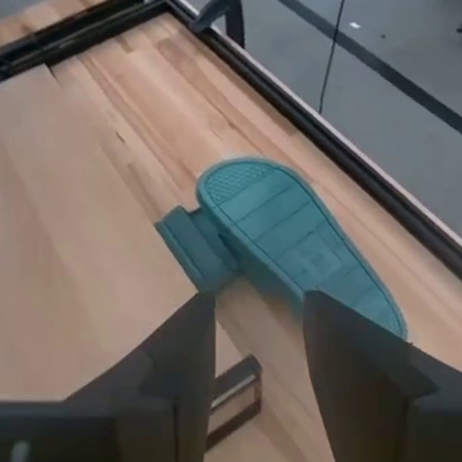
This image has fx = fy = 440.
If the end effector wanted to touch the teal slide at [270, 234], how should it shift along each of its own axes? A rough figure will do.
right by 3 centimeters, down by 10 centimeters, forward by 30 centimeters
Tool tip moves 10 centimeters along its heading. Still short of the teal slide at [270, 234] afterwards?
yes
